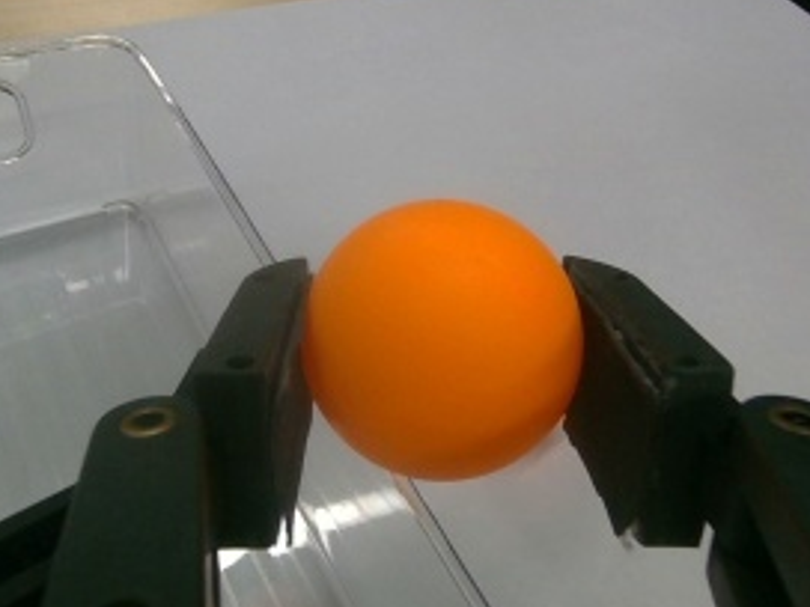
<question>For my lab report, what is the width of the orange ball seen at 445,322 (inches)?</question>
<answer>1.3 in</answer>
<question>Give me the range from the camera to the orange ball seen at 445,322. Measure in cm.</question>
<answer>7.0 cm</answer>
